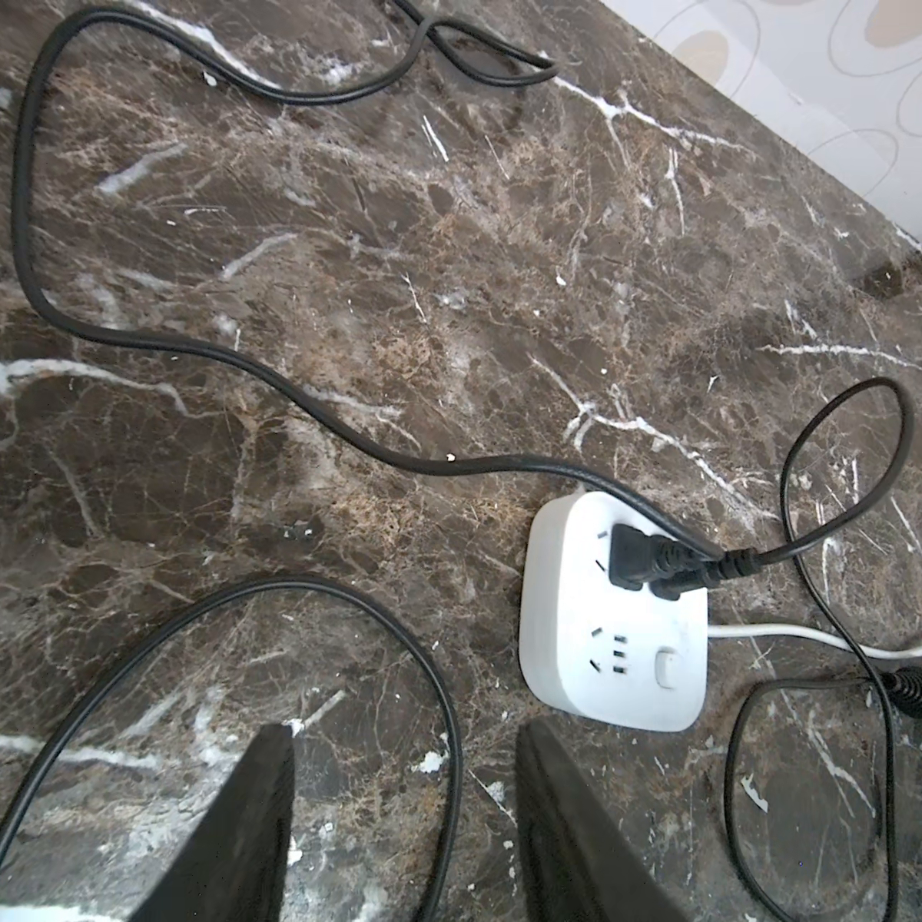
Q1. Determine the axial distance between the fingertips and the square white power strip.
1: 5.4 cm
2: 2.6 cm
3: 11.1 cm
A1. 3

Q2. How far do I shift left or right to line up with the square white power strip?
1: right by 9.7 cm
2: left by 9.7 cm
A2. 1

